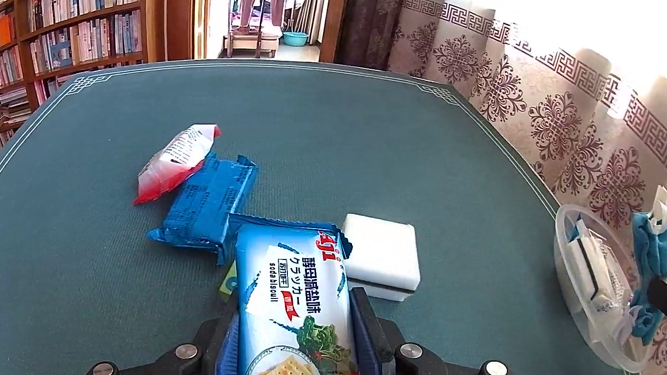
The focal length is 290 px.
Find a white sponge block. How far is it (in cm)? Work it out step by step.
Pixel: (383, 254)
Edges: (372, 297), (387, 220)
Apparent size = √((387 − 372)² + (297 − 220)²) = 78 px
Real size ≈ 5.1 cm
Depth = focal length × real size ÷ apparent size = 290 × 5.1 ÷ 78 = 19.0 cm
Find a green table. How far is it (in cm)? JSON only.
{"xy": [62, 265], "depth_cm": 16.0}
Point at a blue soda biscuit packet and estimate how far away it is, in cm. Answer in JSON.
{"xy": [295, 322], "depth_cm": 10.2}
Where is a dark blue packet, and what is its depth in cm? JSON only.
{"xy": [209, 208], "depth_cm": 18.6}
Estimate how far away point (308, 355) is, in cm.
9.6
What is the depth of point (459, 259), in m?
0.21
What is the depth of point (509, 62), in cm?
36.9
